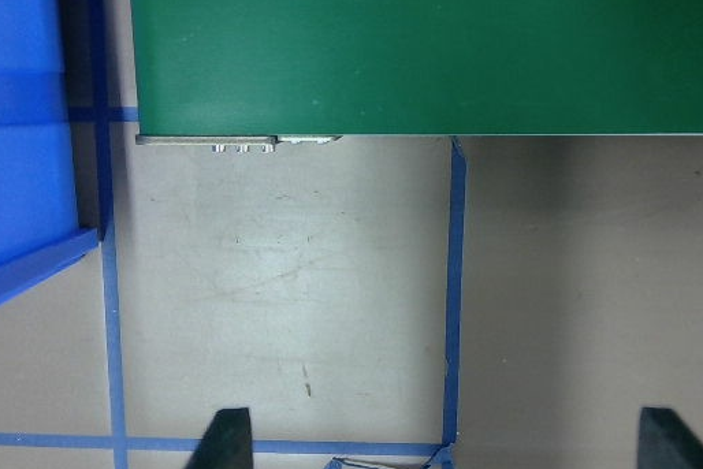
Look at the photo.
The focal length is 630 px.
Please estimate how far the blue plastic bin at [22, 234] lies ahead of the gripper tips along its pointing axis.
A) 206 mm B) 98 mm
A) 206 mm
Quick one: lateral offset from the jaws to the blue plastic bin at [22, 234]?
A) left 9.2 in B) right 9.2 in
A) left 9.2 in
